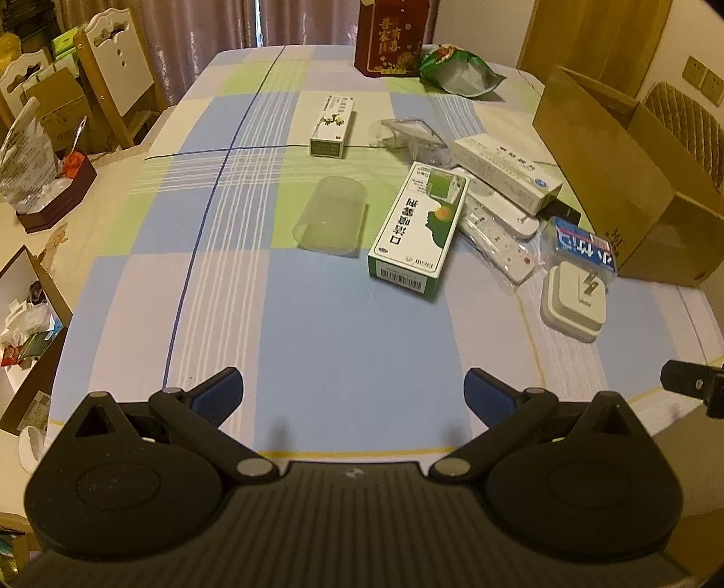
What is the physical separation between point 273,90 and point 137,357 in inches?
17.21

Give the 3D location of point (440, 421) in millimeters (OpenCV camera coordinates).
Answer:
(57, 88, 205)

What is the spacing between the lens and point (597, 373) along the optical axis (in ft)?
0.737

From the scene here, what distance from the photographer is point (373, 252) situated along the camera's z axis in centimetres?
24.4

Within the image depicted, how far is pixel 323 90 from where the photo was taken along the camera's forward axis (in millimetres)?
459

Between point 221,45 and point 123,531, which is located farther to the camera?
point 221,45

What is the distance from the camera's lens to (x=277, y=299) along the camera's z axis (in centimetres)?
25.0

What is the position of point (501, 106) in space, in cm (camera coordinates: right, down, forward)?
(25.6, -31.7, 48.7)

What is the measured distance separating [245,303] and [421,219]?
14.9 centimetres

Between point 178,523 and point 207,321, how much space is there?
8.31 inches

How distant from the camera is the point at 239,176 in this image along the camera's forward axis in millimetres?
332

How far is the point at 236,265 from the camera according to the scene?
26.5 centimetres

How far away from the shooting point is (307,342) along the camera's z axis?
23.2 cm

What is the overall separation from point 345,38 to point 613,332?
1.563 m

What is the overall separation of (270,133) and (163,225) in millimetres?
182

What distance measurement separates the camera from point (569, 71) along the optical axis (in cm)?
36.3

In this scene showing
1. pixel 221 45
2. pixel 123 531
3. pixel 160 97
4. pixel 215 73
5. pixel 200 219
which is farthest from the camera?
pixel 221 45

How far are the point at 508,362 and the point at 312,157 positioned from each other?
28.7cm

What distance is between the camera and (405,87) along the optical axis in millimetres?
483

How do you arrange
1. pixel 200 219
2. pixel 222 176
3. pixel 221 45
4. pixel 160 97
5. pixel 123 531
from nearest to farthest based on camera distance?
1. pixel 123 531
2. pixel 200 219
3. pixel 222 176
4. pixel 160 97
5. pixel 221 45

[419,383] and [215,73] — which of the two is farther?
[215,73]

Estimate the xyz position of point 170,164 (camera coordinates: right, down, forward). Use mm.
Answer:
(-220, -149, 343)
